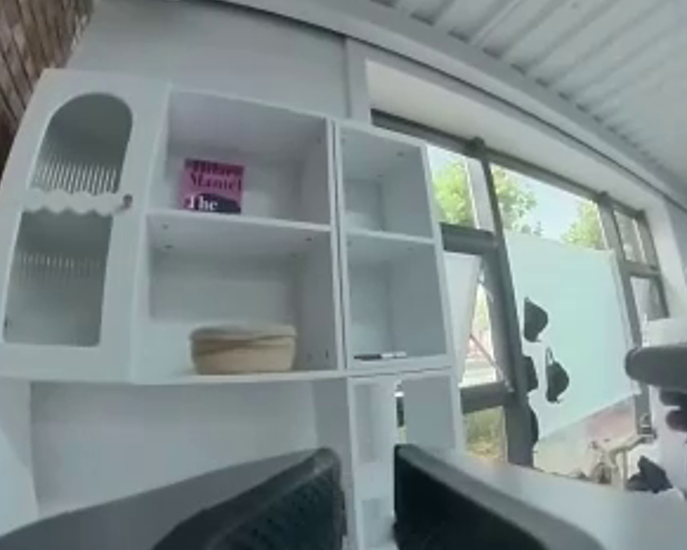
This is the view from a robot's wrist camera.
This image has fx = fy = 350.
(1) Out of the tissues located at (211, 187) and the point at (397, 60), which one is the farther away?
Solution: I think the point at (397, 60).
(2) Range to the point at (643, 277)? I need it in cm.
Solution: Approximately 288.9 cm.
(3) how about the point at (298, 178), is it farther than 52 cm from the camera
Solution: yes
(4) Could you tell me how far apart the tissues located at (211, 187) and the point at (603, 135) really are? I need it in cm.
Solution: Close to 292.0 cm.
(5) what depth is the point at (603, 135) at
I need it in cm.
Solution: Roughly 231.5 cm from the viewpoint.
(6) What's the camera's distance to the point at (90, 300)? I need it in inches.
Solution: Around 23.6 in.
